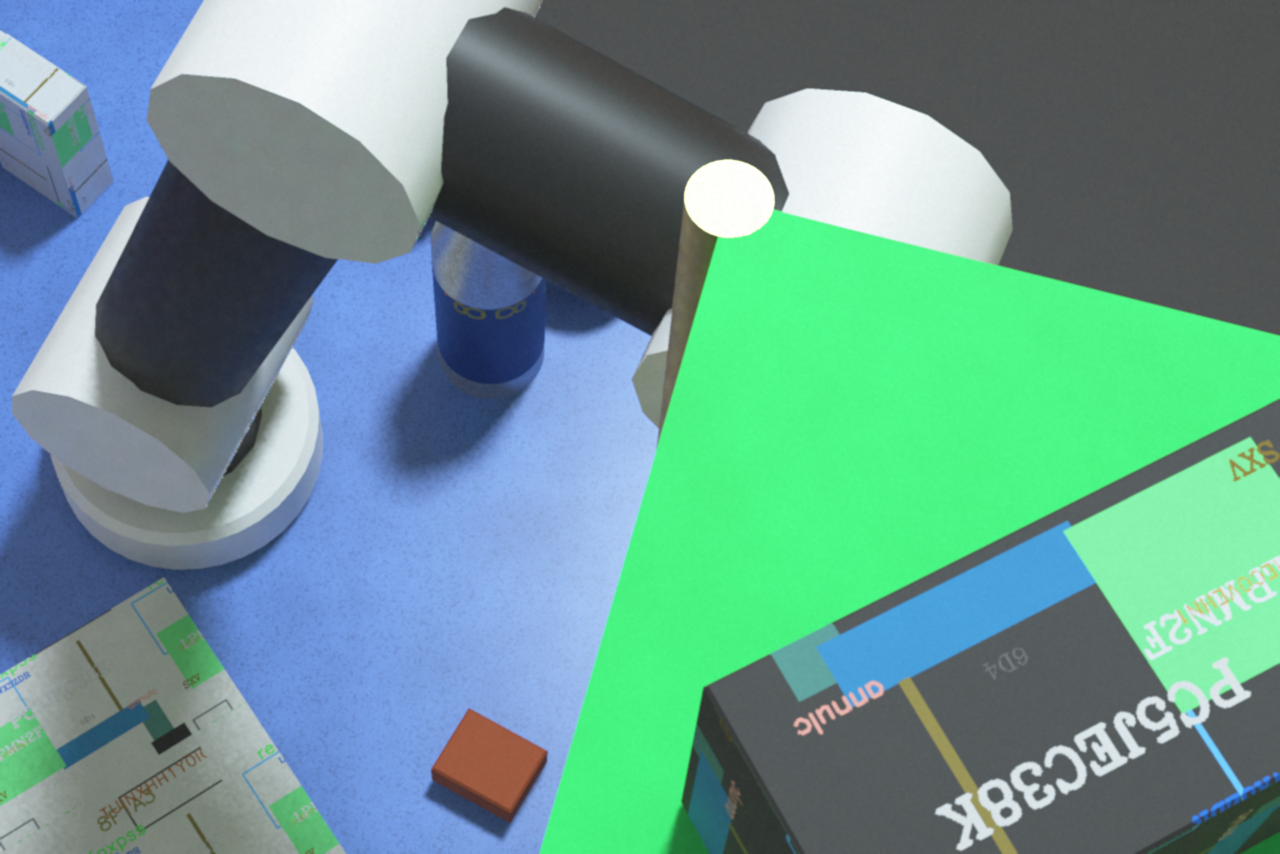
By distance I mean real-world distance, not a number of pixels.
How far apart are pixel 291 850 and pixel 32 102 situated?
1.142ft

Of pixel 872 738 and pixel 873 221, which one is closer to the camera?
pixel 872 738

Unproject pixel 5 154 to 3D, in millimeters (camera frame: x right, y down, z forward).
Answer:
(-295, -127, 1153)

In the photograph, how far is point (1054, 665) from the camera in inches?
17.66

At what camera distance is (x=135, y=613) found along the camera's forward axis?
105.5 centimetres

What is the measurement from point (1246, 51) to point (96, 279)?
1.482m

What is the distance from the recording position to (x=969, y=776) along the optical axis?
0.439 meters

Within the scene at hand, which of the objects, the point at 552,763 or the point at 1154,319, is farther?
the point at 552,763

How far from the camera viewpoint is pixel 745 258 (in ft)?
1.853

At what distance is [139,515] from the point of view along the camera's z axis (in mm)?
1060

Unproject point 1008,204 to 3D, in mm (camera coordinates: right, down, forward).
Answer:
(114, -69, 766)

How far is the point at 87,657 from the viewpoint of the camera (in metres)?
1.045

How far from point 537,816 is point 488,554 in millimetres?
121

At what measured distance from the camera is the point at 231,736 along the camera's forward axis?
103.3cm

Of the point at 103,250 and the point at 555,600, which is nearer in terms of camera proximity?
the point at 103,250

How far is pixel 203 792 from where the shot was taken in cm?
102.2

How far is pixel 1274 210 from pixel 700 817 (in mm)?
1778
